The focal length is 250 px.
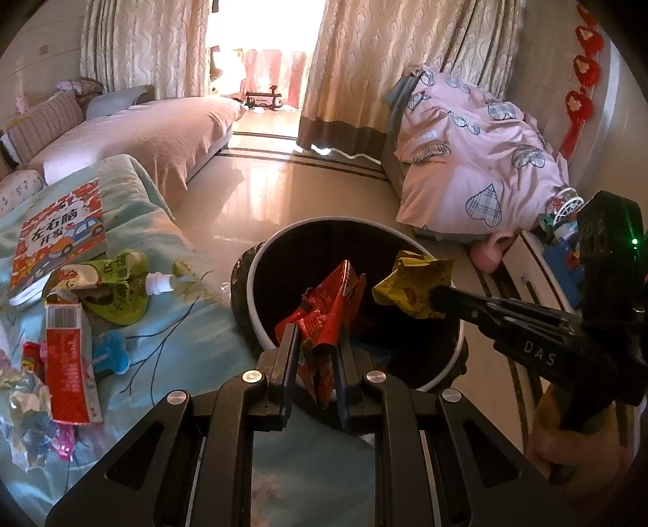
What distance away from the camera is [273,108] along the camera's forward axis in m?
2.577

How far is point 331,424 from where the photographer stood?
14.9cm

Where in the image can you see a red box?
(69, 365)

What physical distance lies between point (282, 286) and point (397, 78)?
177.0 cm

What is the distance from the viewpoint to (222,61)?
2136 mm

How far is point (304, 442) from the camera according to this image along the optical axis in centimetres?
13.8

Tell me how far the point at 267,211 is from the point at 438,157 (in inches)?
31.46

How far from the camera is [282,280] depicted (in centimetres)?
25.1

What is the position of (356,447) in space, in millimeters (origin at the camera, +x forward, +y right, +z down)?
(143, 32, 130)

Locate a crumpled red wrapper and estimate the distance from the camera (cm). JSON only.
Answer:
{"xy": [328, 308], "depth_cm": 11.8}

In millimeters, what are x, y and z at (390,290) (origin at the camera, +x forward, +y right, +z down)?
(170, 55, 17)

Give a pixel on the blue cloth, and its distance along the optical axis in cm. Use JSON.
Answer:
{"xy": [195, 349], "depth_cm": 16.8}

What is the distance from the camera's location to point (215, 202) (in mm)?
1099

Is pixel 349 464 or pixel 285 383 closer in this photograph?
pixel 285 383

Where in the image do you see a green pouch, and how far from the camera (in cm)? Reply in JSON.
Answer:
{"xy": [118, 292], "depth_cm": 17.3}

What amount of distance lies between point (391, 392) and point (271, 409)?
37 mm

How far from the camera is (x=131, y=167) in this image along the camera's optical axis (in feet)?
1.189

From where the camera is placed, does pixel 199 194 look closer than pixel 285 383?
No

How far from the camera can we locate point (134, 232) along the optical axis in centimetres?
23.1

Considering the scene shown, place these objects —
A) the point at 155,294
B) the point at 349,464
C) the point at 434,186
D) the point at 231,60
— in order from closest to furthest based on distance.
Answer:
the point at 349,464, the point at 155,294, the point at 434,186, the point at 231,60

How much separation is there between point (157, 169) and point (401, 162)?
3.791ft

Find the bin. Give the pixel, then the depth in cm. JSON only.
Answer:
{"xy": [259, 284], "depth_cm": 20.9}
